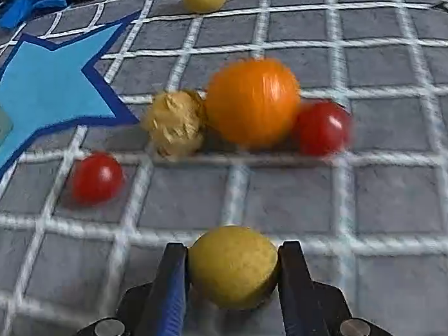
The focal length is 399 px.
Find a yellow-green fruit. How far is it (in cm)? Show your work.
Position in the image: (233, 273)
Endpoints: (189, 268), (277, 268)
Size in the image = 277 - 189 = 88 px
Physical size ≈ 2.5 cm
Depth = focal length × physical size / size in the image = 399 × 2.5 / 88 = 11.3 cm
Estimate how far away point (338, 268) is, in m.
0.129
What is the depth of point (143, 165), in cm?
17.4
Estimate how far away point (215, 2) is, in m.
0.238
